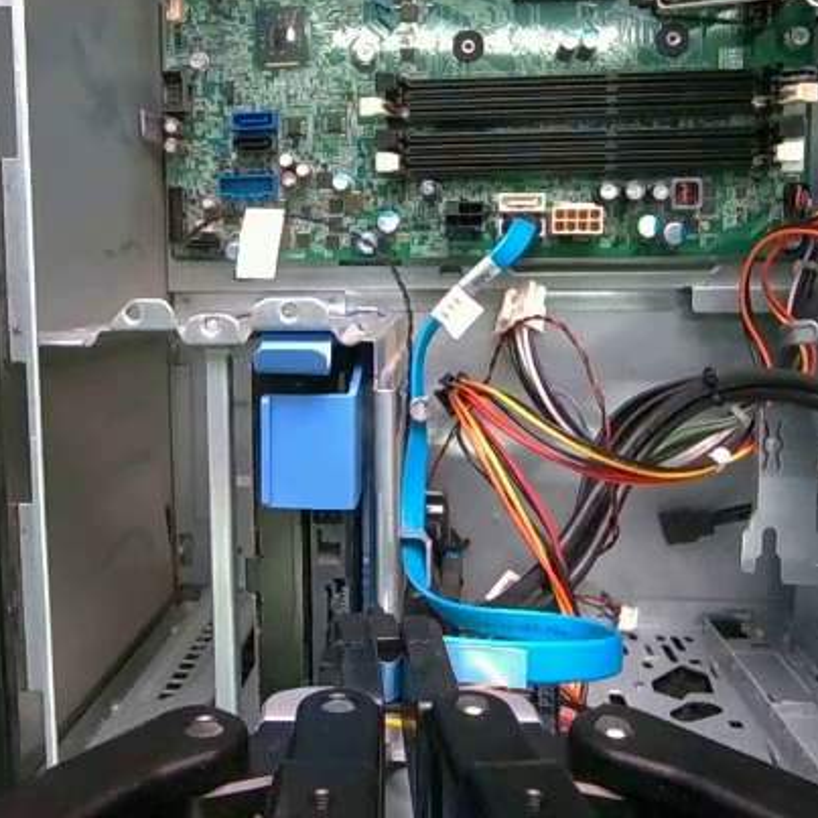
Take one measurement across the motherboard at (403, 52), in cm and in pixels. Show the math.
Real size ≈ 24.3 cm
Edge pixels: (165, 52), (814, 52)
Size in pixels = 814 - 165 = 649 px
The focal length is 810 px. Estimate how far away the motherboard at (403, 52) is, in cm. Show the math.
Distance = focal length * real size / size in pixels = 810 * 24.3 / 649 = 30.3 cm
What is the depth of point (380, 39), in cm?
30.7
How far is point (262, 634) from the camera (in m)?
0.19
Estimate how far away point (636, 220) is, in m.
0.30
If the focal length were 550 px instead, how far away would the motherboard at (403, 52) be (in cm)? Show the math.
Distance = focal length * real size / size in pixels = 550 * 24.3 / 649 = 20.6 cm
